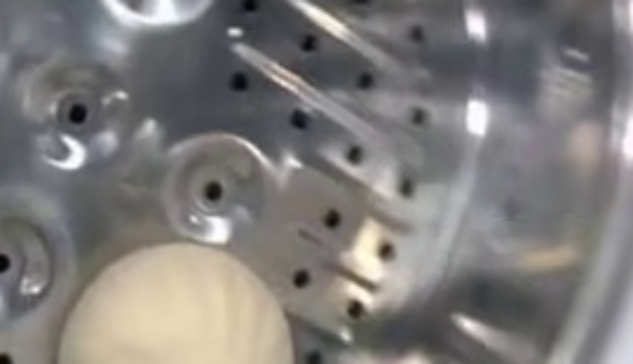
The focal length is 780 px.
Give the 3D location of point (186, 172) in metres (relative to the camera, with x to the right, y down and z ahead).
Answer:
(-0.042, -0.003, 0.244)

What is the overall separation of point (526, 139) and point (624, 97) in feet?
0.127

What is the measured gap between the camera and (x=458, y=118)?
0.926ft

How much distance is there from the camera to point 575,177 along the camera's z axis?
0.810 feet

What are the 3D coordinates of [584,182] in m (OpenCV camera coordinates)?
(0.075, 0.000, 0.243)

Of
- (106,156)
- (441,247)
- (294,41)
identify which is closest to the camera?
(106,156)

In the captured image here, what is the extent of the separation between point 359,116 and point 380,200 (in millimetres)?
30

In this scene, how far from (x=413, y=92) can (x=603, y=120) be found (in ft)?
0.209

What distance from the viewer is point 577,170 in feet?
0.807

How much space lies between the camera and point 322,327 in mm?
277

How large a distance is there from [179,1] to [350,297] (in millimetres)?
117

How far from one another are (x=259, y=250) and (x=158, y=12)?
8.3cm

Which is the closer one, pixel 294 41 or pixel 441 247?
pixel 294 41

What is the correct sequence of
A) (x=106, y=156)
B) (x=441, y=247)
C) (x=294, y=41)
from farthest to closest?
(x=441, y=247) → (x=294, y=41) → (x=106, y=156)

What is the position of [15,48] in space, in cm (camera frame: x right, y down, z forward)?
(-8.8, -3.9, 21.5)

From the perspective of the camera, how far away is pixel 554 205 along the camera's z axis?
25.3cm

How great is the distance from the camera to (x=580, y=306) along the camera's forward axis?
23.8cm

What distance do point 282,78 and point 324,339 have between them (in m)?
0.094

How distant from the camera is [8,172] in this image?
21.9cm

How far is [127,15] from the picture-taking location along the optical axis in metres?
0.229

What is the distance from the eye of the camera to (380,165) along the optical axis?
276 millimetres
